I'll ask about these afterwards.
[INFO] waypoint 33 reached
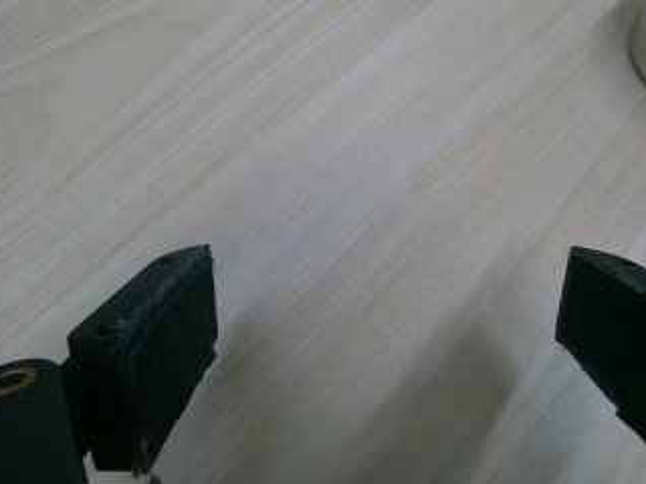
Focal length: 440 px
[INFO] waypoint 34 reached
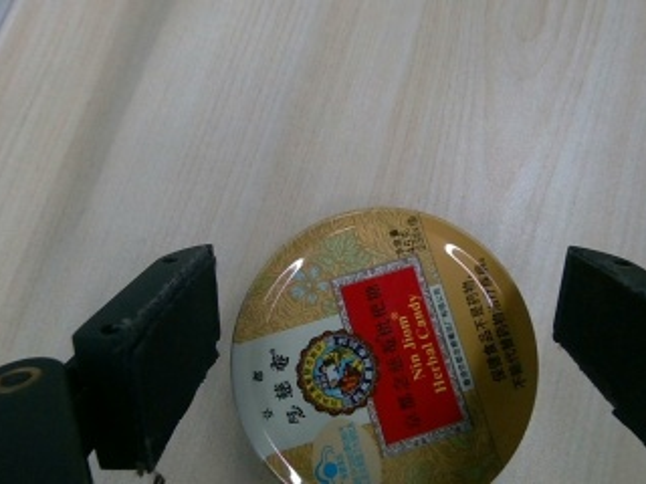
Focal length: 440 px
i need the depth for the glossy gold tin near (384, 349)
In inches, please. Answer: 3.9 in
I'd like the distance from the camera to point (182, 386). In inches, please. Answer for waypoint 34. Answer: 3.1 in
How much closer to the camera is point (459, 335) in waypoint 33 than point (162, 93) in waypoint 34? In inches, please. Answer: 0.8 in
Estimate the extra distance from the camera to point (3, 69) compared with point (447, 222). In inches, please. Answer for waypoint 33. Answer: 0.8 in
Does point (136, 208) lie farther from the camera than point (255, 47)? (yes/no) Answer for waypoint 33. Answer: No
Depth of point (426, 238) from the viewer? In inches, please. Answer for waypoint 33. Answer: 5.0 in
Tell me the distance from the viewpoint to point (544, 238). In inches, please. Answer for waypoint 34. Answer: 5.0 in
